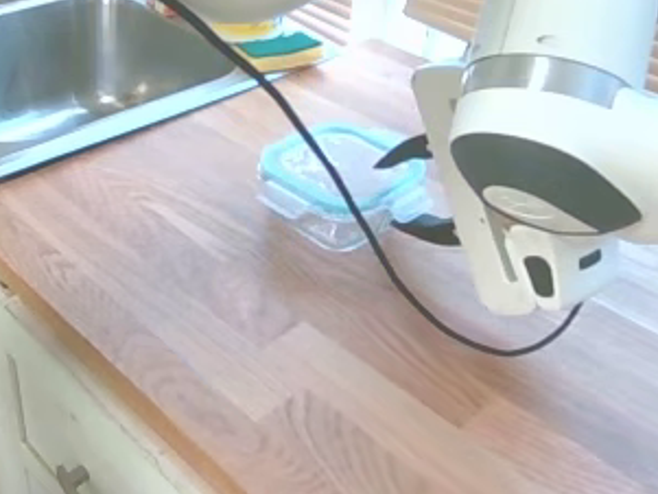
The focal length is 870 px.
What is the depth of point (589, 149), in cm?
43.1
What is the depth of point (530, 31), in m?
0.450
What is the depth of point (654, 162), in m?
0.432
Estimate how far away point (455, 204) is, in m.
0.653
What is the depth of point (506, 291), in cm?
62.8
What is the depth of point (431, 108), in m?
0.649
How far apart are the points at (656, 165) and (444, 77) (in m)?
0.210
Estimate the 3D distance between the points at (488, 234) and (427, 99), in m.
0.109
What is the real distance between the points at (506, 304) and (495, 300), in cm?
1.2
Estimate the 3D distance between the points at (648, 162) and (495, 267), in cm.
21.6
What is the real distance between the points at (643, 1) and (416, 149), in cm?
25.6
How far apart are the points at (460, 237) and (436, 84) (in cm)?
12.4
